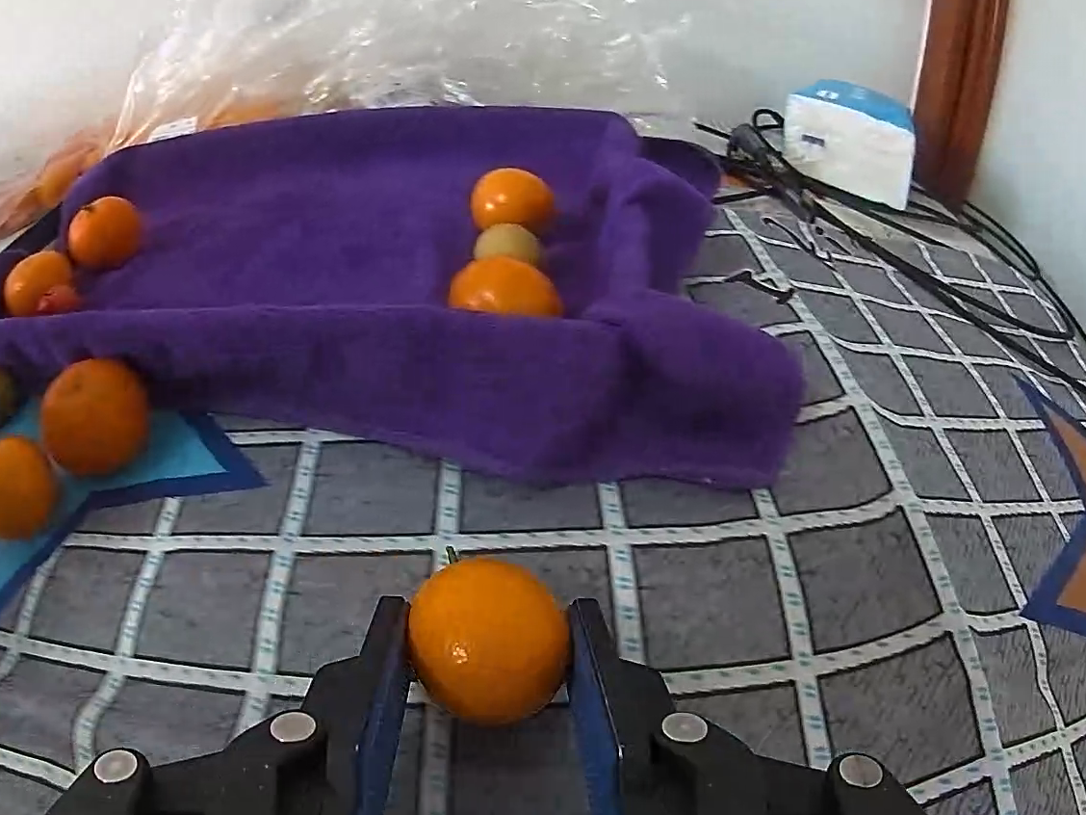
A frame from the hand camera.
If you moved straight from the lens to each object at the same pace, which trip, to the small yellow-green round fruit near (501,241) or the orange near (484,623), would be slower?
the small yellow-green round fruit

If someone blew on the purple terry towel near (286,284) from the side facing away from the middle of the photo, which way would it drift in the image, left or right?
right

